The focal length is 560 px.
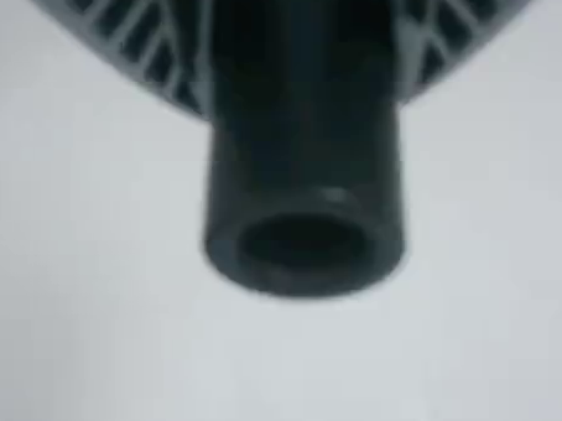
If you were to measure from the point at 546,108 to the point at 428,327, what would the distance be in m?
0.103

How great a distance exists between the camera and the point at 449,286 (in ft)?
0.815

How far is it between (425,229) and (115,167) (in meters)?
0.127

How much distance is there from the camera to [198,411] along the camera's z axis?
0.253m

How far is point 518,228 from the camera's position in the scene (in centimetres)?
24.3

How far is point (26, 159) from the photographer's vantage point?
0.200 metres

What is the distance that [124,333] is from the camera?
0.234m

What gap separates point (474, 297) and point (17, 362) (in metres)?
0.196

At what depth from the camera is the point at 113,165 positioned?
206 mm

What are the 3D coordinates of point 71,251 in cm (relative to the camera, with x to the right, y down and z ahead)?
(-8.2, 1.6, 21.6)

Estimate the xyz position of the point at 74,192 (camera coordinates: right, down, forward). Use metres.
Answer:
(-0.078, -0.007, 0.207)

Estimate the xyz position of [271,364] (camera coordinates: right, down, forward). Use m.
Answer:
(-0.004, 0.068, 0.249)

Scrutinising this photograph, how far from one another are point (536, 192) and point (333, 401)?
0.126m

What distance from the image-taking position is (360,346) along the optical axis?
0.252m

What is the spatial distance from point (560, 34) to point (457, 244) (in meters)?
0.089

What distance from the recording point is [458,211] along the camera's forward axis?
236 millimetres

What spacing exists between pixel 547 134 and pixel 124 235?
6.73 inches

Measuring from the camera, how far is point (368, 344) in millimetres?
253
